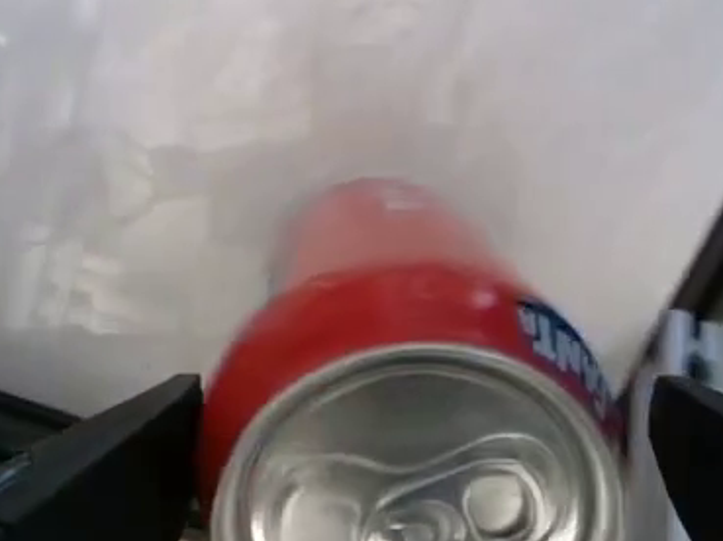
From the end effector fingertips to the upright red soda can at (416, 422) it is two centimetres.
